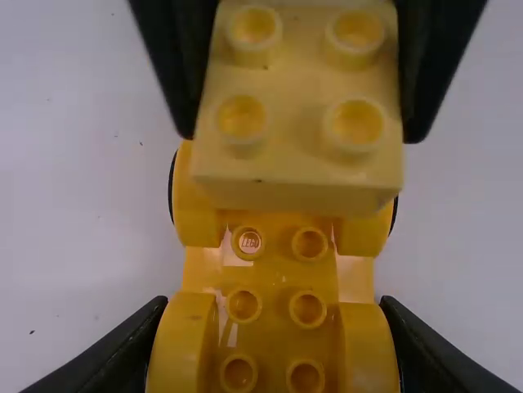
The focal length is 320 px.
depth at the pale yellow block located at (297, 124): 50 mm
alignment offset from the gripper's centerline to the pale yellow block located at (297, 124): Right 4 mm, up 61 mm
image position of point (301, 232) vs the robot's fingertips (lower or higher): Higher
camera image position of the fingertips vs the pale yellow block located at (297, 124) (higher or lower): Lower
